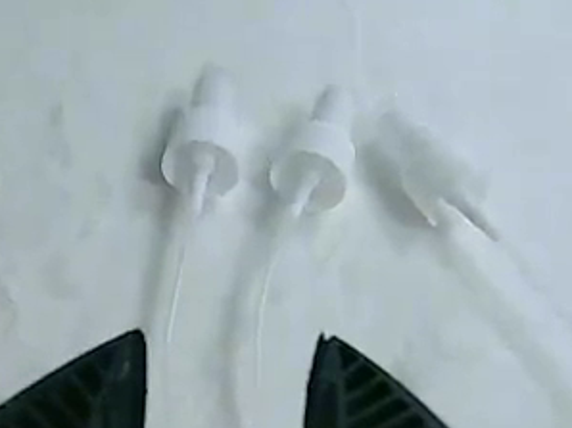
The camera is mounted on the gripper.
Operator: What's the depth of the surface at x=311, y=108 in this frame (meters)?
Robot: 0.307 m
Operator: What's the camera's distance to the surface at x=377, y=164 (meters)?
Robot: 0.297 m
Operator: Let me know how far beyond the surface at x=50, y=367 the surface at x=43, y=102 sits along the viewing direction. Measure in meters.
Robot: 0.056 m
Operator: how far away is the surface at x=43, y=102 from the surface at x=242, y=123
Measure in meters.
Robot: 0.067 m
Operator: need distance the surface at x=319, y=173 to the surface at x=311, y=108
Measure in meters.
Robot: 0.041 m
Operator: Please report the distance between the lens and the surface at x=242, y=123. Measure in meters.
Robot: 0.293 m
